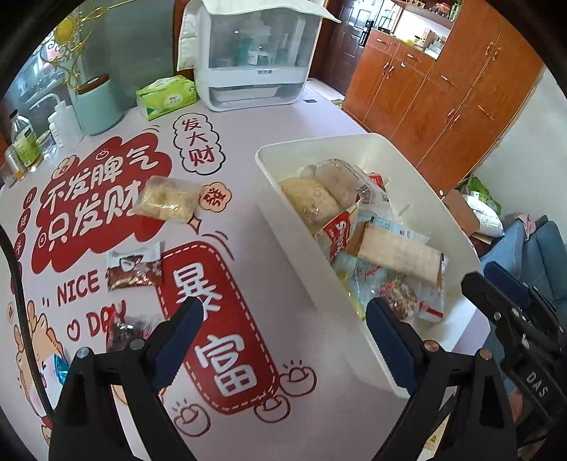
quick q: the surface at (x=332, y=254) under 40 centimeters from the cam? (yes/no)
yes
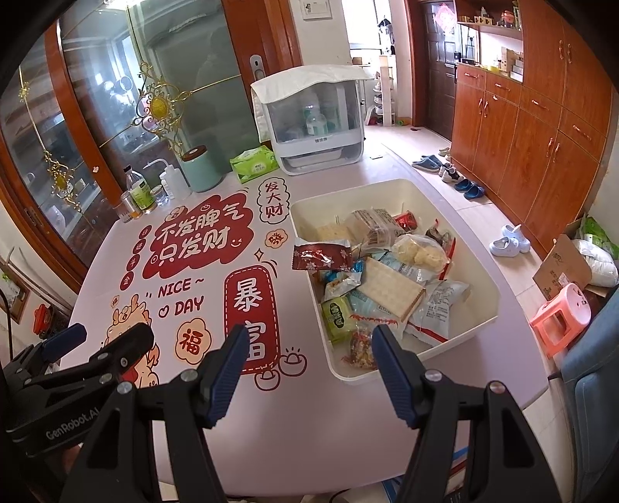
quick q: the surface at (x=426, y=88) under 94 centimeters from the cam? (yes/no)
no
